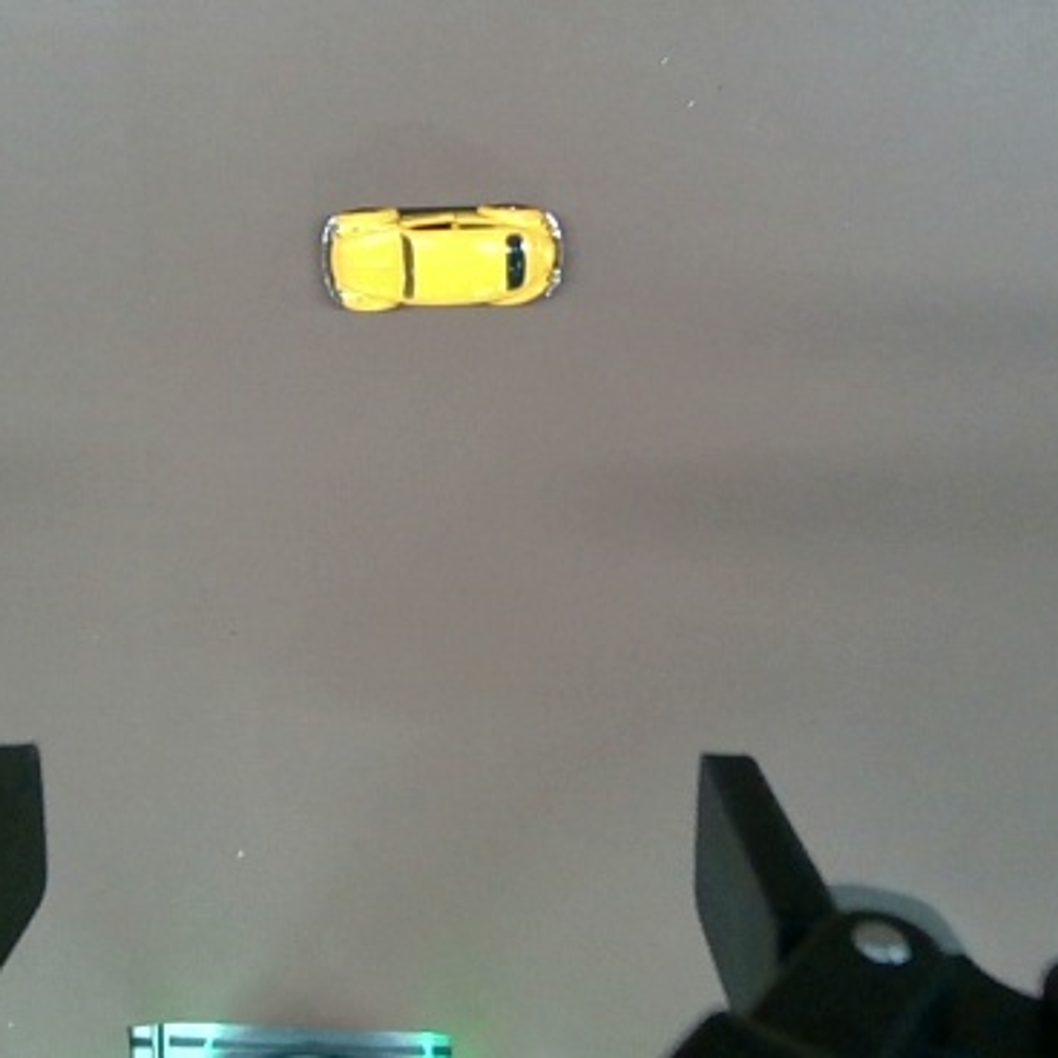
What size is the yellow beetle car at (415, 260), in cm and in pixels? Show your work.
Actual size: about 11.3 cm
Opposite edges: (323, 260), (562, 260)
Size in the image = 562 - 323 = 239 px
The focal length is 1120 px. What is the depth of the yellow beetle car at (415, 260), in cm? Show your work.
Distance from the camera = focal length * actual size / size in the image = 1120 * 11.3 / 239 = 53.0 cm
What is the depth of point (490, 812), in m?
0.635
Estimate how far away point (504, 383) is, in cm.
56.4
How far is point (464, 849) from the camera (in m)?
0.642
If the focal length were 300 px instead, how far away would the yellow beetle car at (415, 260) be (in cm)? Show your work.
Distance from the camera = focal length * actual size / size in the image = 300 * 11.3 / 239 = 14.2 cm
